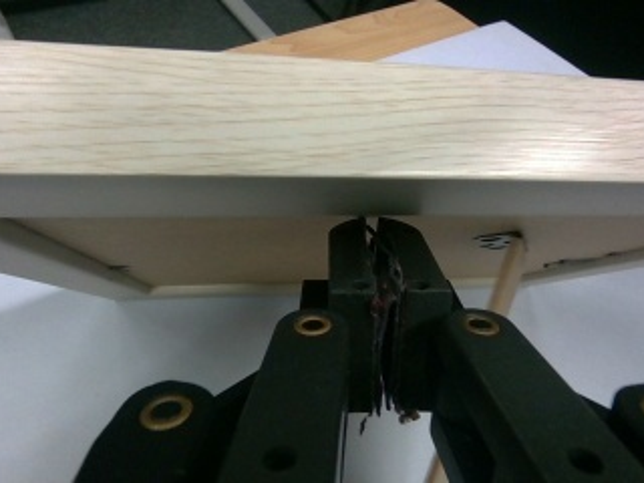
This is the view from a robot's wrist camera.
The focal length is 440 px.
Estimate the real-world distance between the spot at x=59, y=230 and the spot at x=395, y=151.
11.1 cm
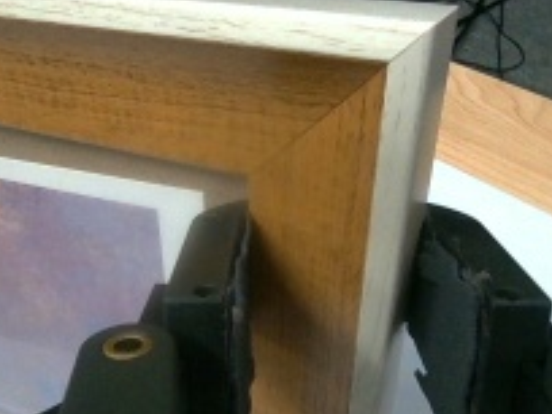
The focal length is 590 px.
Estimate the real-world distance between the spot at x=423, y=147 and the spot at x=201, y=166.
3.4 cm
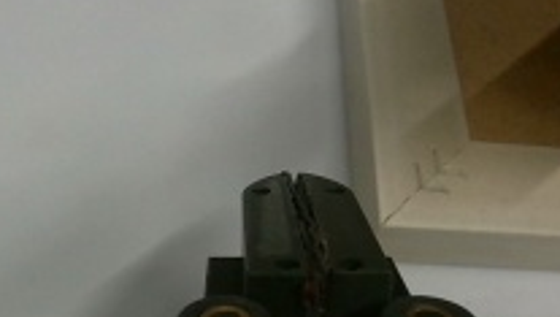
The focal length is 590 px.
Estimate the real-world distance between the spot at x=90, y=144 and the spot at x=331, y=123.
6.3 cm
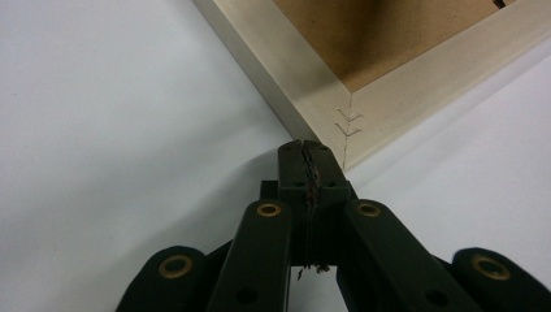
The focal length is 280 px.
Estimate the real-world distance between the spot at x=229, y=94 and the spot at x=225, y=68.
1.5 cm
